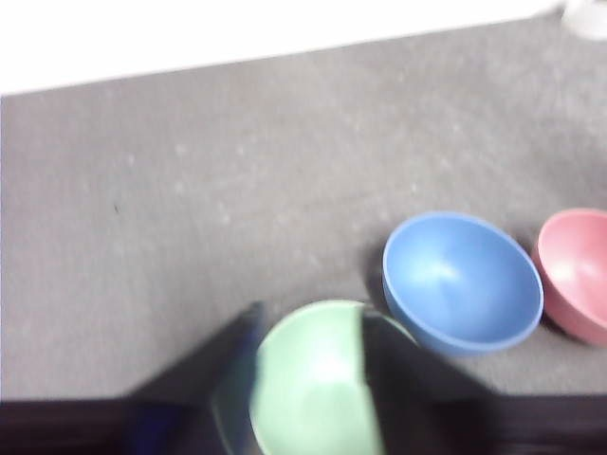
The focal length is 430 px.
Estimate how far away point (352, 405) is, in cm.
39.7
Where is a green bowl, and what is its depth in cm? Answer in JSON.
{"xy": [313, 389], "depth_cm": 40.4}
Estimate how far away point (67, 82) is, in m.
0.689
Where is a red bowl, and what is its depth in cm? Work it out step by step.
Location: (577, 270)
Endpoints: (569, 209), (569, 335)
Size in pixels = 335 - 209 = 126 px
Real size ≈ 14.7 cm
Distance from the camera = focal length * real size / size in pixels = 430 * 14.7 / 126 = 50.2 cm
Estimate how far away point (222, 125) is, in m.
0.659
